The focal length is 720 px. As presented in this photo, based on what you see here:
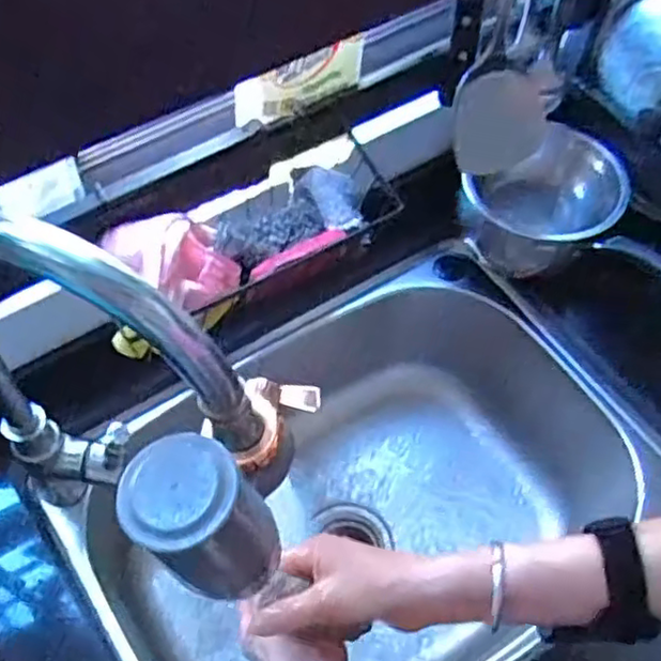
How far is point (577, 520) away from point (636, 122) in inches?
20.50

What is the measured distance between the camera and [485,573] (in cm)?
42.3

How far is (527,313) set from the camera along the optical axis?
805 mm

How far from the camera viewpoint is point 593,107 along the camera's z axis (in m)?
0.788

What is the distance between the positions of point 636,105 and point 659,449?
337mm

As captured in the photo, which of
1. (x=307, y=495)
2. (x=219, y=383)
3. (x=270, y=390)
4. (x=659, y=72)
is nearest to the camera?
(x=219, y=383)

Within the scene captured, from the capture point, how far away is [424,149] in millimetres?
782

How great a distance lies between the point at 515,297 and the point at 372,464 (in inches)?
10.33

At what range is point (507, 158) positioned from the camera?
32.09 inches

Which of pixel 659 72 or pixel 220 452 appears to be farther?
pixel 659 72

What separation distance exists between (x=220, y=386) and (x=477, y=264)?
516 millimetres

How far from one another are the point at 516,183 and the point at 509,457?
325 mm

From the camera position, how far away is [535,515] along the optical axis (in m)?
0.866

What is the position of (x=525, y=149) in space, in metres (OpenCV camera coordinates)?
(0.201, -0.182, 0.809)

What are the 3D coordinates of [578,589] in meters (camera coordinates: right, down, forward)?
(0.146, 0.154, 0.415)

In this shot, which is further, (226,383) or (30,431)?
(30,431)

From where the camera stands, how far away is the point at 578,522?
100.1cm

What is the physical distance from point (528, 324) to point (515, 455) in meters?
0.191

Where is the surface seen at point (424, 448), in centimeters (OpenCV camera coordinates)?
(11.7, 15.4, 90.7)

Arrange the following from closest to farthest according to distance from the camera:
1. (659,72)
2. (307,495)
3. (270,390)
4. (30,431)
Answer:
(270,390)
(30,431)
(659,72)
(307,495)

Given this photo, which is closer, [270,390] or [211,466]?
[211,466]

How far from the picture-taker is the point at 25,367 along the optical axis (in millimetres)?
655

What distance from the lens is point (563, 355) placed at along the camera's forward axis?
782 millimetres
